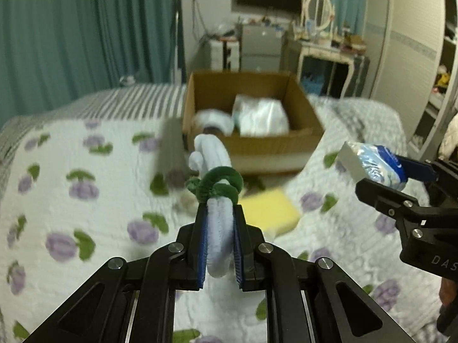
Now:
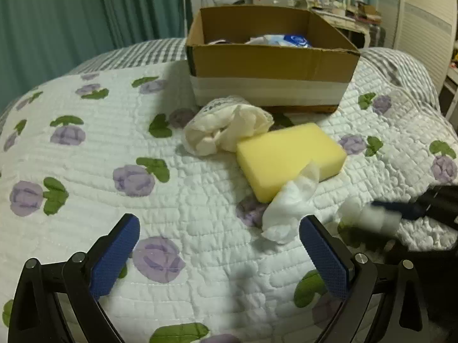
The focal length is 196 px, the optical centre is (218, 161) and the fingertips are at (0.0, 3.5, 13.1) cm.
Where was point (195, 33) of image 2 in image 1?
[188, 104]
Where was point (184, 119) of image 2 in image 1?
[177, 181]
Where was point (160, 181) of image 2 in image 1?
[162, 233]
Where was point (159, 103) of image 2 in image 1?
[156, 163]
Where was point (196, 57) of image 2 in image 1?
[189, 141]
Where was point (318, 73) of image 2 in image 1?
[286, 149]
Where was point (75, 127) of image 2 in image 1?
[89, 183]
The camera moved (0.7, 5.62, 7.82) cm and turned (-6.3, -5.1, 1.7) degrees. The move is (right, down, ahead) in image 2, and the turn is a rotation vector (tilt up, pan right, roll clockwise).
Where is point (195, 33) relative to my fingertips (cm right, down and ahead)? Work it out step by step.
Same point in image 1: (188, 104)
Lens distortion: too large to triangulate
Estimated depth: about 22.3 cm
Right of the camera: about -3.2 cm
Down from the camera: about -17.3 cm
From the fingertips = (right, down, depth) - fingertips = (-3.2, -17.3, 22.3) - (0.0, 3.5, 13.1) = (-3.2, -20.8, 9.2) cm
Would the fingertips close on that exact spot? no
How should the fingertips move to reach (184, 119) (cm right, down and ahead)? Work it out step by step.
Same point in image 1: (177, 181)
Lens distortion: small
Without the rotation = (177, 181) rotated by (6.3, 5.1, -1.7) degrees = (195, 160)
Parallax in y = 160 - 119 = 41 px
Pixels from centre = 160 - 161 = -1 px
Depth = (focal length * move down - pixels from centre * move ahead) / parallax = (196 * 5.62 - (-1) * 7.82) / 41 = (1101.52 - (-7.82)) / 41 = 1109.34 / 41 = 27.1 cm
Right of the camera: about -4.9 cm
Down from the camera: about -5.9 cm
From the fingertips = (right, down, depth) - fingertips = (-4.9, -5.9, 27.1) - (0.0, 3.5, 13.1) = (-4.9, -9.4, 14.0) cm
Would the fingertips close on that exact spot? no
